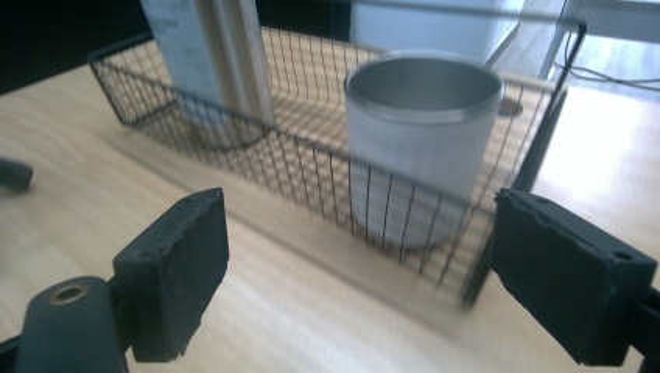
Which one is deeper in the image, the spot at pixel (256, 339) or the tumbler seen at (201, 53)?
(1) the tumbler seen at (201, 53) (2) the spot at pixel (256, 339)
1
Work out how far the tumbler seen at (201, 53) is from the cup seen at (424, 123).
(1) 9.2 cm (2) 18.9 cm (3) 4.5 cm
2
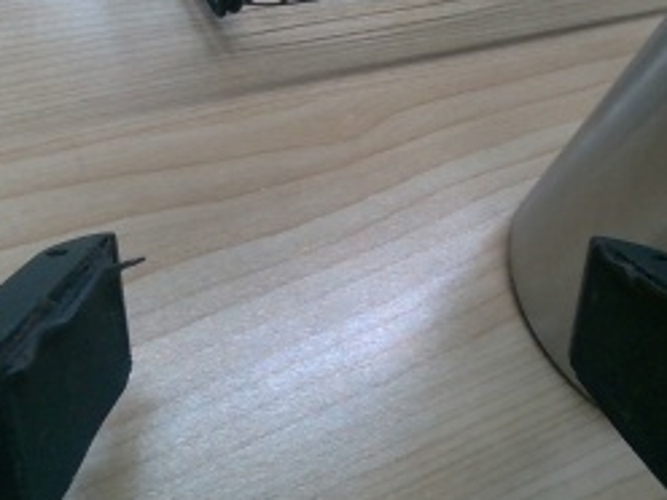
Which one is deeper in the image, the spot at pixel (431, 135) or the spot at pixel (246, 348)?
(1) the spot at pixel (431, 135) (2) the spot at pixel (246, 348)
1
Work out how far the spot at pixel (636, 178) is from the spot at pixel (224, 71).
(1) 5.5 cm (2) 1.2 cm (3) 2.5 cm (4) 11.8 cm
4
